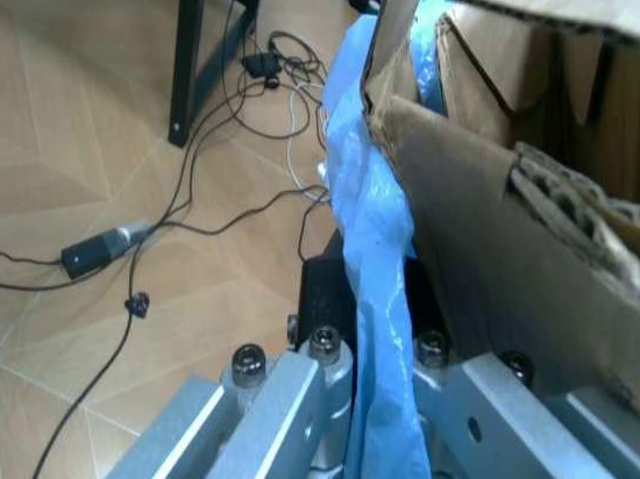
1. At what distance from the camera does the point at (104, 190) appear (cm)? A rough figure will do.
102 cm.
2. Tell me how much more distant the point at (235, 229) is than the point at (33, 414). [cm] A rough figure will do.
40 cm.
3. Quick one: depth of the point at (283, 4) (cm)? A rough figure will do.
195 cm.
